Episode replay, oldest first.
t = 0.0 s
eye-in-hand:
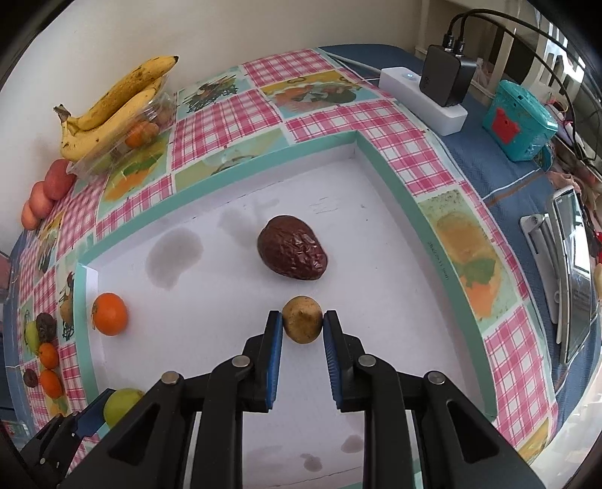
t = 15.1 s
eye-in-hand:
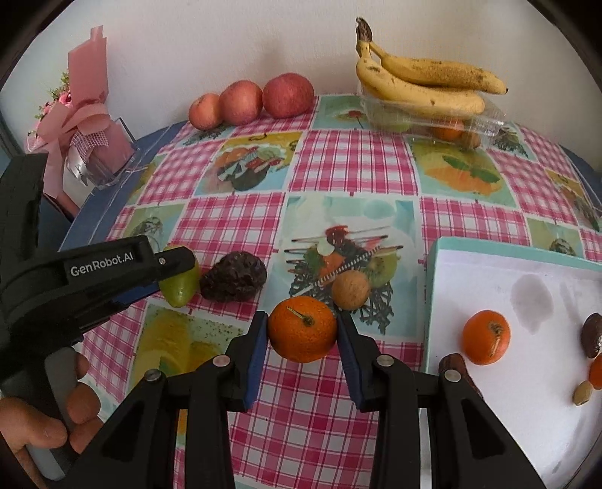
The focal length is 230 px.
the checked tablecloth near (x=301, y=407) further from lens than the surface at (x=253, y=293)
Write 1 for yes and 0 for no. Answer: 0
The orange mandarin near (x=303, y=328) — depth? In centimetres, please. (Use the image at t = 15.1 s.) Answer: 10.5
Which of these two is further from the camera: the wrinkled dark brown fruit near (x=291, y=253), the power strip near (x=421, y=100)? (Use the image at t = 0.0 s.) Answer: power strip
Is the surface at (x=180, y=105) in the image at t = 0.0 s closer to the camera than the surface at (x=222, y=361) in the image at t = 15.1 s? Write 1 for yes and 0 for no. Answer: 0
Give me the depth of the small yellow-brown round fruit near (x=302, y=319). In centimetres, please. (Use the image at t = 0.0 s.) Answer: 11.5
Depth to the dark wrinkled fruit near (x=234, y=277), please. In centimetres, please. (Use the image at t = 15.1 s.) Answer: 15.5
